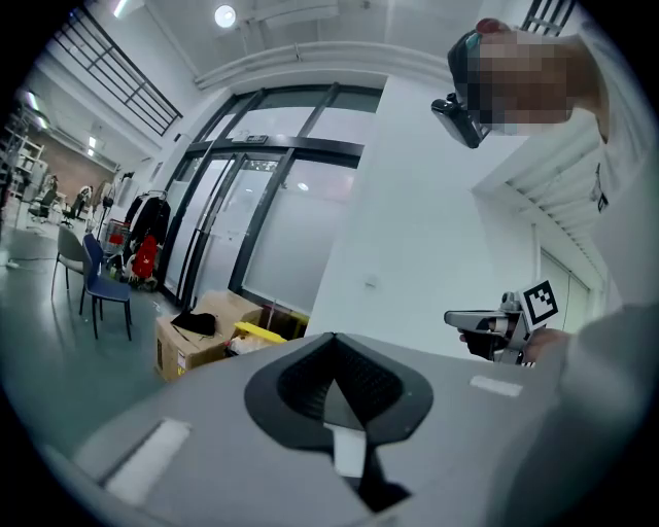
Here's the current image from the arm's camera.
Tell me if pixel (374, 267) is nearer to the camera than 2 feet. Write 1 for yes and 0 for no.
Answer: 0
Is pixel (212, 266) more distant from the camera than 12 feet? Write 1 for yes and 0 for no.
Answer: 0
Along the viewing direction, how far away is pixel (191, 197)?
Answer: 6.2 feet
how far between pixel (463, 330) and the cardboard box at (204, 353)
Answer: 4.0 feet
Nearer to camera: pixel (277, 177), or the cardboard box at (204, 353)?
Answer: the cardboard box at (204, 353)
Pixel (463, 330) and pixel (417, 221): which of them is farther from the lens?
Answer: pixel (417, 221)
